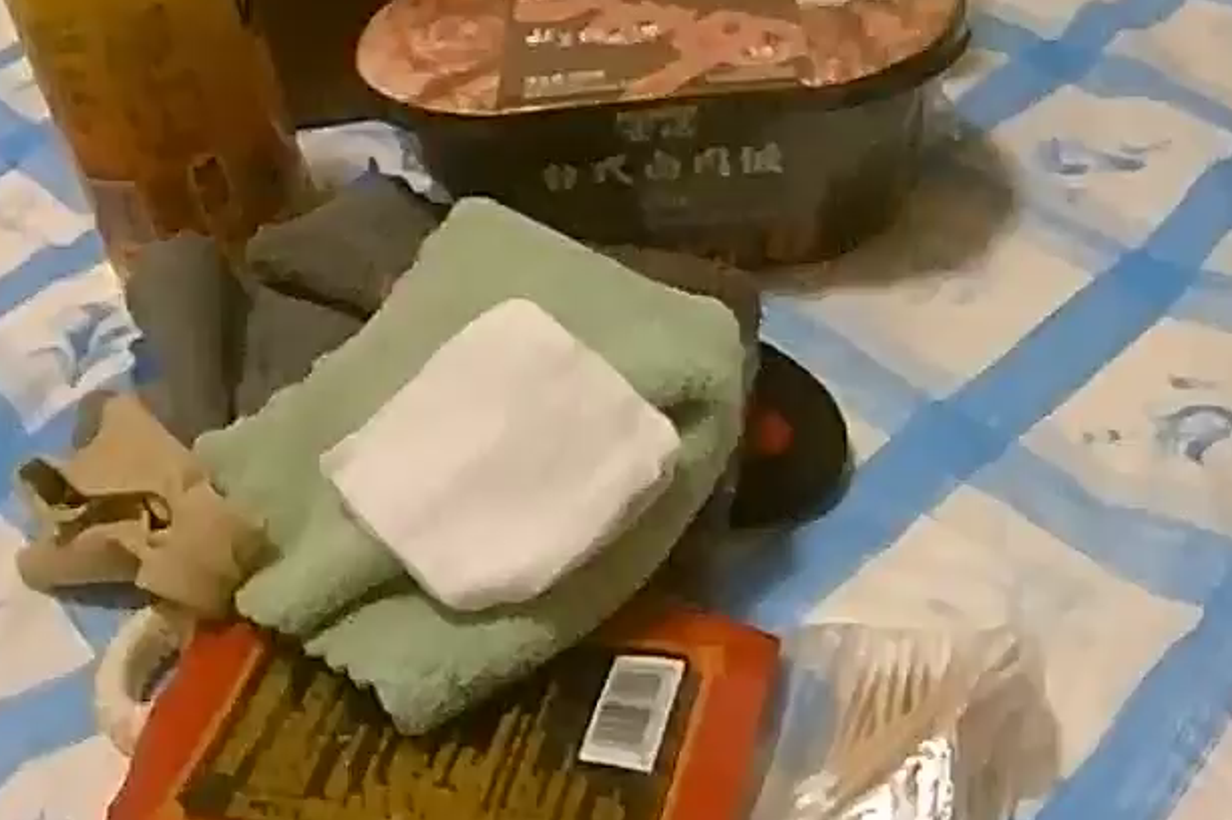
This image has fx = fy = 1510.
Cutting the photo along a vertical line between the red packet seen at x=443, y=790 and the orange juice bottle seen at x=121, y=7, which half, left or right, would the red packet seen at x=443, y=790 end up in?
right
If this image were projected onto a thin translucent screen, which side of the red packet seen at x=443, y=790 would the orange juice bottle seen at x=121, y=7 seem to be on, left or right, to someone standing beside the projector?
left
